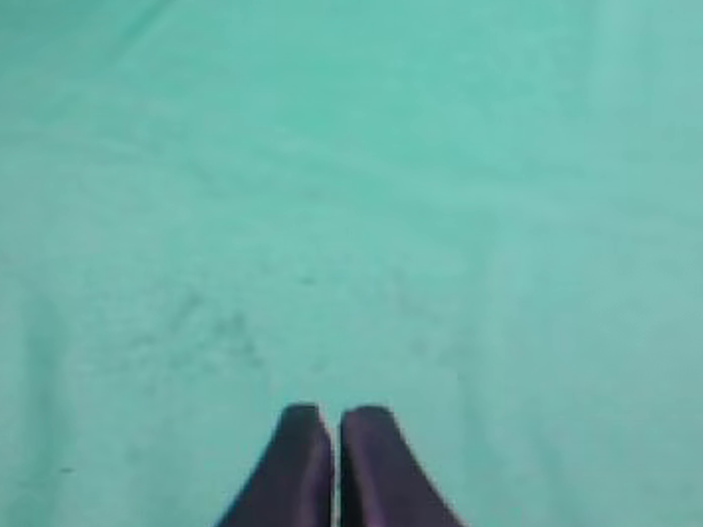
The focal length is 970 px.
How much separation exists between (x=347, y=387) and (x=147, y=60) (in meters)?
0.243

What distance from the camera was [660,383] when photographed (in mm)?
329

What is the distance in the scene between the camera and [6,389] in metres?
0.330

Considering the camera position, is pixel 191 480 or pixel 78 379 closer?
pixel 191 480

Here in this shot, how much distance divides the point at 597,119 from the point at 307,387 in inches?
8.06

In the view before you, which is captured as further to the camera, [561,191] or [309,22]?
[309,22]

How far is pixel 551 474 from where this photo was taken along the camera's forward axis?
0.302 m

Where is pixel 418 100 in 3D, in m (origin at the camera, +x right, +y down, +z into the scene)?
(0.032, -0.078, 0.461)

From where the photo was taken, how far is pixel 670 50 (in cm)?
49.1

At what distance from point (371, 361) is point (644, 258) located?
11.7 centimetres

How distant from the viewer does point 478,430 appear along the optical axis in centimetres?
31.4

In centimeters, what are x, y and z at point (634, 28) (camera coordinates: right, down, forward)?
(14.9, -12.4, 50.9)

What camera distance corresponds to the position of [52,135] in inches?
17.46

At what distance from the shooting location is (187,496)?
0.298 metres

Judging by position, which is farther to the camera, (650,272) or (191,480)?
(650,272)

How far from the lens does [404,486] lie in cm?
9.6

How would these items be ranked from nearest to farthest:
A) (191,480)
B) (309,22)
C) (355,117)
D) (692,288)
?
(191,480) → (692,288) → (355,117) → (309,22)

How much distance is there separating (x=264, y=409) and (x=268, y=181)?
0.409ft

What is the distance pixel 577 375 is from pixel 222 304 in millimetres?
128

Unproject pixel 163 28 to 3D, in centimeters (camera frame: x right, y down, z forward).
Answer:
(-10.2, -12.7, 51.7)

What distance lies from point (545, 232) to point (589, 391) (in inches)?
3.20

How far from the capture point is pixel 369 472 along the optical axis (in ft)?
0.322

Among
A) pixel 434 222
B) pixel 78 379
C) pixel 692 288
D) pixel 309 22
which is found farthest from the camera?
pixel 309 22
